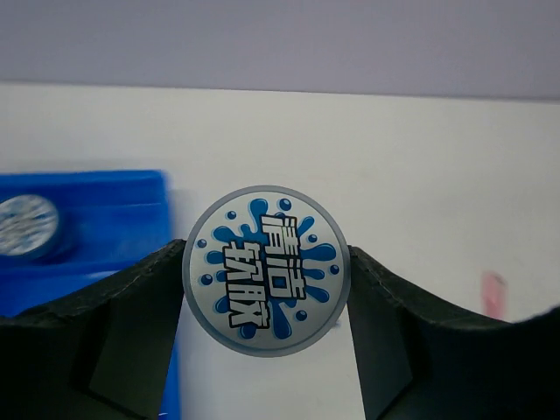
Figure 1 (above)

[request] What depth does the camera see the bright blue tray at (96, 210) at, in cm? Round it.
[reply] 40 centimeters.
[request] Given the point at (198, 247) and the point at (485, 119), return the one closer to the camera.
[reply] The point at (198, 247).
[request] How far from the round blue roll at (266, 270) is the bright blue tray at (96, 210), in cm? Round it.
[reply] 35 centimeters.
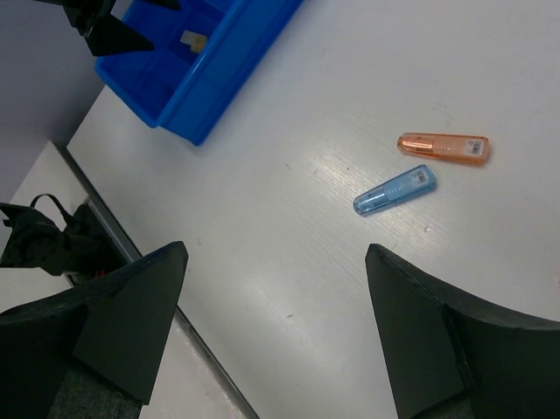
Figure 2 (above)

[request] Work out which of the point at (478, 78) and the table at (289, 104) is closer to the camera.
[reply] The point at (478, 78).
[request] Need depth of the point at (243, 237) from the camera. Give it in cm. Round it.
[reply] 44 centimeters.
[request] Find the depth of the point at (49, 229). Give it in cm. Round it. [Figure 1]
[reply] 34 centimeters.
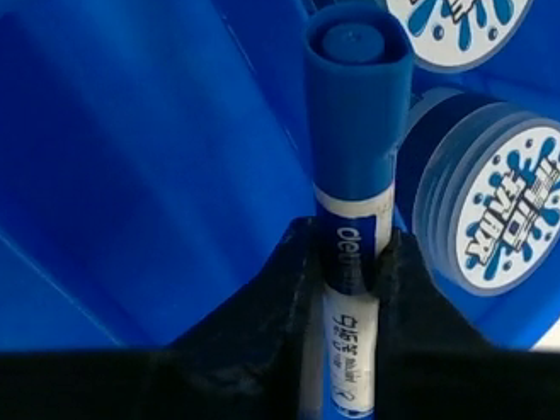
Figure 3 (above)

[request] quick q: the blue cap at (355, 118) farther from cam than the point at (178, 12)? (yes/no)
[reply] No.
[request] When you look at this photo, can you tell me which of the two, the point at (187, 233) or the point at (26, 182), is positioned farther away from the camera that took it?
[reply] The point at (187, 233).
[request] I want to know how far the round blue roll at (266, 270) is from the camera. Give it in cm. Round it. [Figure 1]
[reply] 13 centimeters.
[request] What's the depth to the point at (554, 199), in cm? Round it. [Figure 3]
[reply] 22 centimeters.
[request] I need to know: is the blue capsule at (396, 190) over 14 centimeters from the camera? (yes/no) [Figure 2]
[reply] Yes.
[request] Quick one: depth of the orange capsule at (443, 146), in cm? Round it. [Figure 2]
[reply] 34 centimeters.
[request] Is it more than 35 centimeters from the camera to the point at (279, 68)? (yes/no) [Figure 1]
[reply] Yes.
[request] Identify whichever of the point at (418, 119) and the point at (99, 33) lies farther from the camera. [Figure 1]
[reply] The point at (418, 119).
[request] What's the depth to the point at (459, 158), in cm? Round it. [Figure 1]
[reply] 58 centimeters.
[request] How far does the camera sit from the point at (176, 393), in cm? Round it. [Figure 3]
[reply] 4 centimeters.
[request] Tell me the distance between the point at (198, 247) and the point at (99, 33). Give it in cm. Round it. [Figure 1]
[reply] 39 centimeters.
